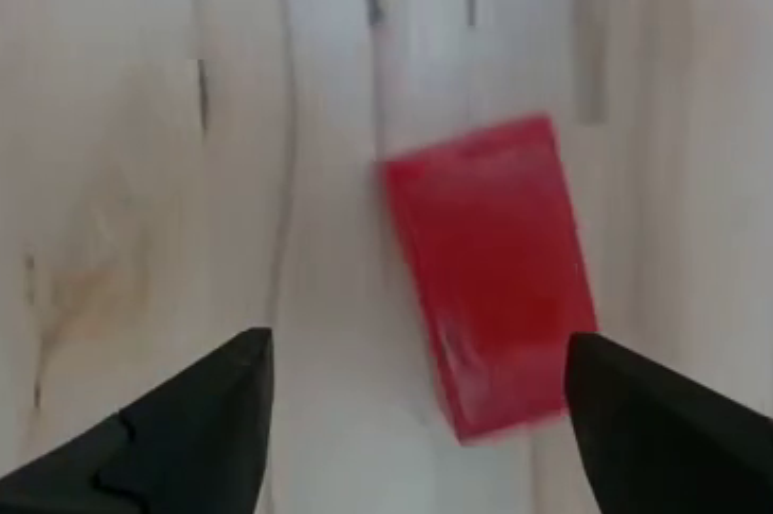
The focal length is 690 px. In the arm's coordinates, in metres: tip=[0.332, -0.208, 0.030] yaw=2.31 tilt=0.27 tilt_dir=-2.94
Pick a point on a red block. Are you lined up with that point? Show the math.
Red block: pixel (476, 194)
Going straight down, the gripper lands at: (378, 301)
Offset right in the picture ~ 0.017 m
Offset up in the picture ~ 0.024 m
Picture right, in the arm's axes = (cos(yaw), sin(yaw)) = (cos(2.31), sin(2.31)) = (-0.674, 0.739)
Picture up, in the arm's axes = (-sin(yaw), cos(yaw)) = (-0.739, -0.674)
Move = offset right * picture right + offset up * picture up = 0.017 * (-0.674, 0.739) + 0.024 * (-0.739, -0.674) = (-0.029, -0.004) m
New position = tip + move = (0.332, -0.208) + (-0.029, -0.004) = (0.303, -0.212) m
Length of the move = sqrt((-0.029)**2 + (-0.004)**2) = 0.029 m
Lined up (within 0.02 m)? 0.029 >= 0.02, so no
